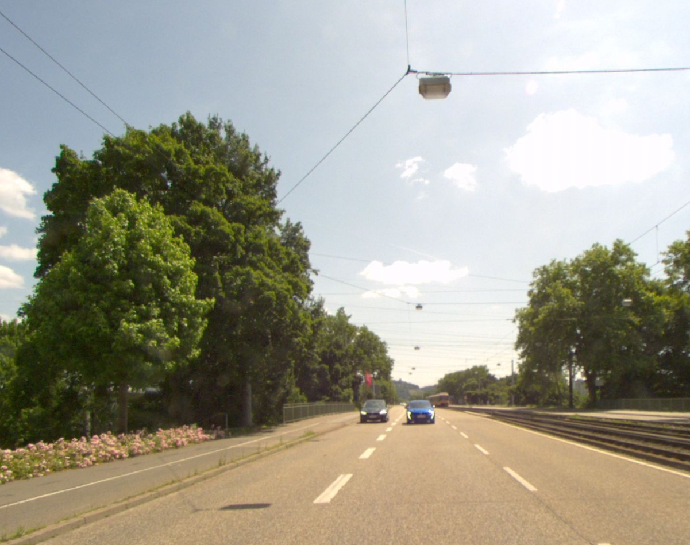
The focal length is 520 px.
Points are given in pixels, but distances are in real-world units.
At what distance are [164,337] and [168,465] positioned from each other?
176 inches

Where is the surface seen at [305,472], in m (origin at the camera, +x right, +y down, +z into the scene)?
(-0.94, 4.67, 11.94)

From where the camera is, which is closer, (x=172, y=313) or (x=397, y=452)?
(x=397, y=452)

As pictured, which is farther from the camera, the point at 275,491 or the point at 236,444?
the point at 236,444

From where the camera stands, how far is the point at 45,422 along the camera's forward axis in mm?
30227

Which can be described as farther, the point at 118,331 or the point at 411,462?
the point at 118,331

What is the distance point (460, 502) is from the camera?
8033 mm

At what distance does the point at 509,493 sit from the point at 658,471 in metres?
3.95

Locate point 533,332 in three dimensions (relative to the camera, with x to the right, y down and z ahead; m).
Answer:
(21.87, 6.62, 58.46)

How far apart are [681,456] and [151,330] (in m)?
16.2

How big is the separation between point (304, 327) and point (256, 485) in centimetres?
1519

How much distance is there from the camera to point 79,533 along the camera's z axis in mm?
6893

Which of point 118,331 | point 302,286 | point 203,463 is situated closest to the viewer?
point 203,463

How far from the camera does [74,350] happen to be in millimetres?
16477

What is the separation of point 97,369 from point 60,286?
3.07m

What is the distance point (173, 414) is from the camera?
26.5 meters

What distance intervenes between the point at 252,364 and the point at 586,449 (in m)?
16.1

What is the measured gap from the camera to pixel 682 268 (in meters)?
31.5

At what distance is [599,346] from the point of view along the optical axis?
5626 cm

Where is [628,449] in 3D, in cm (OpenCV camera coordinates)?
(973, 585, 1601)

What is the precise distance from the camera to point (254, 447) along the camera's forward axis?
17727mm

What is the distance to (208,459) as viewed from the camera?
573 inches

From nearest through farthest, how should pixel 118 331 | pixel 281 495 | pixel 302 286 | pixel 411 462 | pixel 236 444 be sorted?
pixel 281 495 → pixel 411 462 → pixel 118 331 → pixel 236 444 → pixel 302 286
